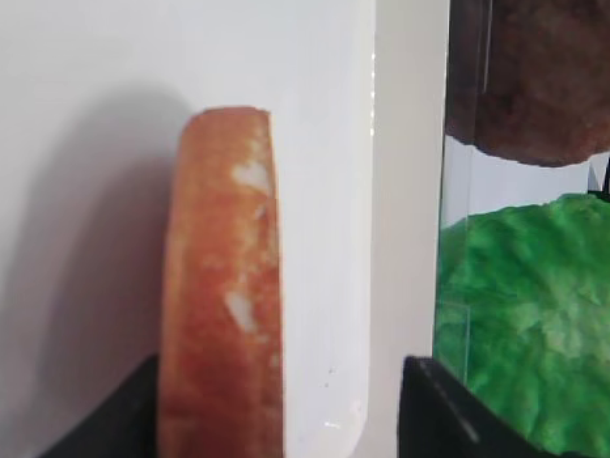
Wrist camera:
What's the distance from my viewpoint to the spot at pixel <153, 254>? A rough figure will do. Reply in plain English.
The spot at pixel <153, 254> sits about 15 cm away.
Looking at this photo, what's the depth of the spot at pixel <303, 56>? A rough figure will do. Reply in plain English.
Estimated at 19 cm.
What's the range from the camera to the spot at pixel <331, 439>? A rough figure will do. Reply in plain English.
The camera is 24 cm from the spot at pixel <331, 439>.
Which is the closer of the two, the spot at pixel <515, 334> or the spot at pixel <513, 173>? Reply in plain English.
Looks like the spot at pixel <515, 334>.
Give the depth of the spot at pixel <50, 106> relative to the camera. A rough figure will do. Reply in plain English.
It's 12 cm away.
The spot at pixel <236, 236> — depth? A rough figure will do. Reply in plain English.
I'd say 10 cm.
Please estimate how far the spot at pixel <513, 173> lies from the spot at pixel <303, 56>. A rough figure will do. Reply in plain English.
roughly 21 cm
